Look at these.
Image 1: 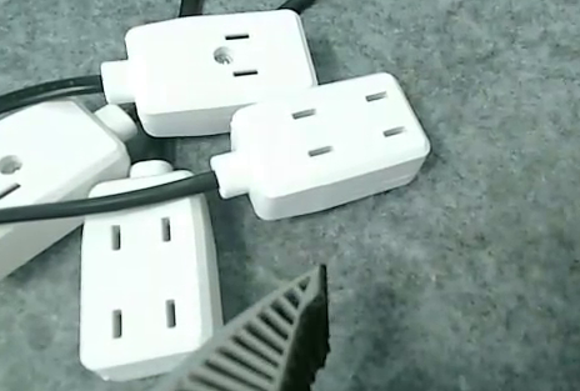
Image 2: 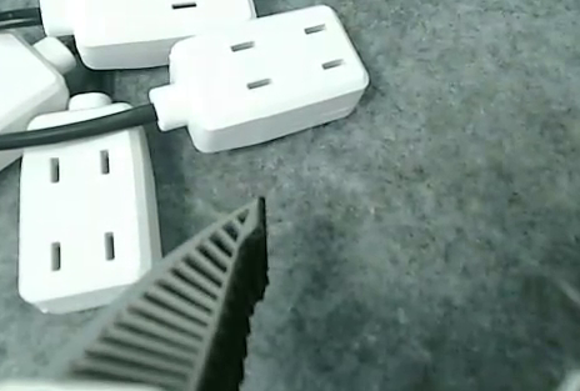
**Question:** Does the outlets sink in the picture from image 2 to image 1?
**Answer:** yes

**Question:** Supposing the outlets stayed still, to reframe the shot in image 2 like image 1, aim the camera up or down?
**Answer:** up

